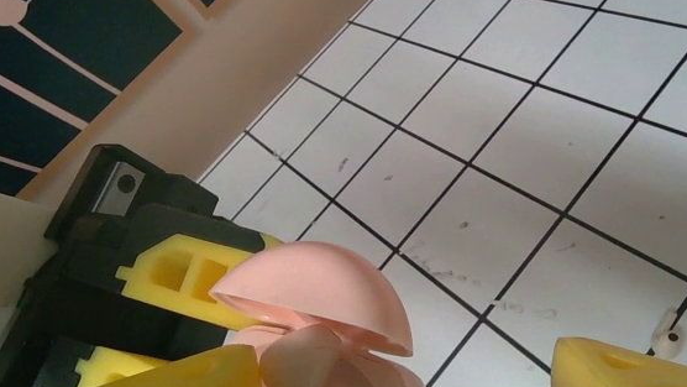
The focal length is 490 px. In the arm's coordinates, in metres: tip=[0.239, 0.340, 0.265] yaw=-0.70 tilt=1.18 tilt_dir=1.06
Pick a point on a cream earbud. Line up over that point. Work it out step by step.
Cream earbud: pixel (298, 361)
Going straight down, the gripper lands at: (403, 367)
Error right in the image ≈ -0.021 m
Error up in the image ≈ 0.002 m
Image right, in the arm's axes = (cos(yaw), sin(yaw)) = (cos(-0.70), sin(-0.70)) = (0.765, -0.644)
Image up, in the arm's axes = (-sin(yaw), cos(yaw)) = (0.644, 0.765)
Move = error right * image right + error up * image up = -0.021 * (0.765, -0.644) + 0.002 * (0.644, 0.765) = (-0.015, 0.015) m
New position = tip + move = (0.239, 0.340) + (-0.015, 0.015) = (0.224, 0.355) m
Length of the move = sqrt((-0.015)^2 + 0.015^2) = 0.021 m
Lined up before the move (within 0.02 m)? 0.021 >= 0.02, so no
